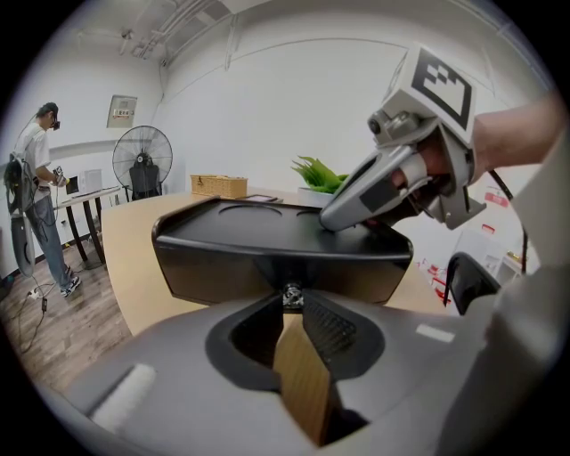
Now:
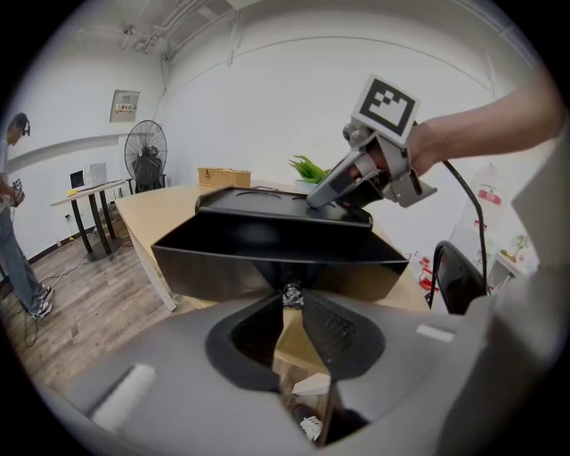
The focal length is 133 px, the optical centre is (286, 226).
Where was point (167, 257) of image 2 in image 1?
on the gripper
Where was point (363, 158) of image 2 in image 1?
[413, 158]
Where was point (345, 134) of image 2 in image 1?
[372, 125]
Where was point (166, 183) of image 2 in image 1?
[163, 190]
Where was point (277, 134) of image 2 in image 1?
[276, 139]
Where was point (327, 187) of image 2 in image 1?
[355, 201]
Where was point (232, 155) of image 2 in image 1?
[229, 161]
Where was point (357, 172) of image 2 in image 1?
[403, 180]
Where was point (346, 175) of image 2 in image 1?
[386, 185]
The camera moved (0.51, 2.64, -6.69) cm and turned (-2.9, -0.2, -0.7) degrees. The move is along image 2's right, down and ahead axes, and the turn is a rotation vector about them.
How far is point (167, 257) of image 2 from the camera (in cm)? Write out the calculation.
Match in image 1: it moves with the camera, so can't triangulate
Depth ≈ 10.1 cm
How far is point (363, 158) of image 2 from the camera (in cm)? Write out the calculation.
Match in image 1: (413, 158)
Lens distortion: too large to triangulate
Depth ≈ 13.4 cm
